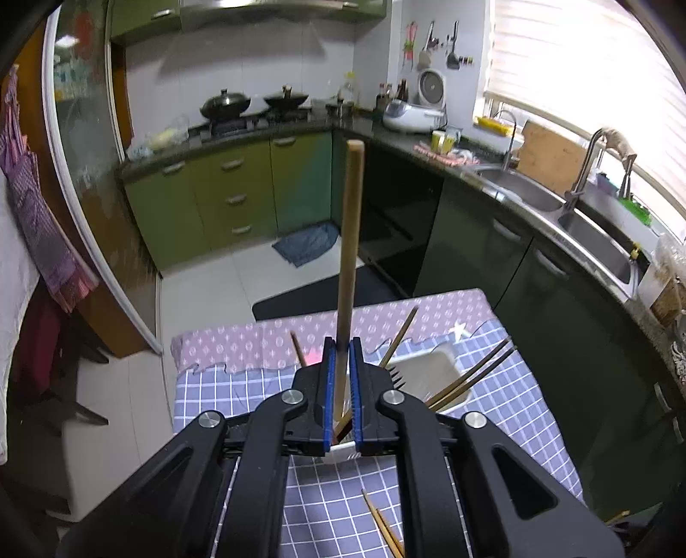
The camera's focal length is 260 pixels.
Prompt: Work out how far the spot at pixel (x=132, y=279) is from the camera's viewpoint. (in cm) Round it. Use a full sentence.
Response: Looking through the camera, the spot at pixel (x=132, y=279) is about 102 centimetres away.

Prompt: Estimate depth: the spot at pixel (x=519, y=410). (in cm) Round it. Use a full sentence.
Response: The picture puts the spot at pixel (x=519, y=410) at a depth of 32 centimetres.

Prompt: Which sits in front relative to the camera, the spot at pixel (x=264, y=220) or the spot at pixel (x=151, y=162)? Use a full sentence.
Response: Comparing the spot at pixel (x=264, y=220) and the spot at pixel (x=151, y=162), the smaller distance from the camera belongs to the spot at pixel (x=151, y=162).

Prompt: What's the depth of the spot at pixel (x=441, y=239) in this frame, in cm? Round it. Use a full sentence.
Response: The spot at pixel (x=441, y=239) has a depth from the camera of 102 centimetres.

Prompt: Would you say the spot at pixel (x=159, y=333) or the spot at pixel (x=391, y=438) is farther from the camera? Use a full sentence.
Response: Depth comparison of the spot at pixel (x=159, y=333) and the spot at pixel (x=391, y=438): the farther is the spot at pixel (x=159, y=333).

